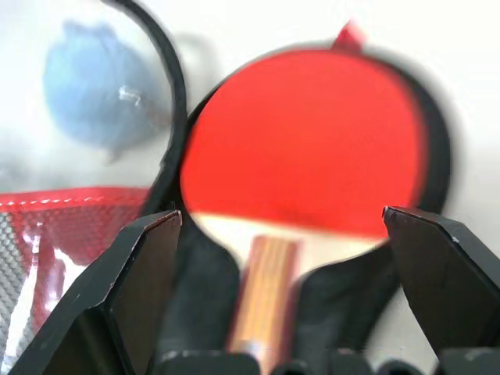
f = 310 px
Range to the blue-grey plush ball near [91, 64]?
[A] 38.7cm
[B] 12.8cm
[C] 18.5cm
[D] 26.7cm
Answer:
[C] 18.5cm
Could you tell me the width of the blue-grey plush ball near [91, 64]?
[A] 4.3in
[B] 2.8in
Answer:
[B] 2.8in
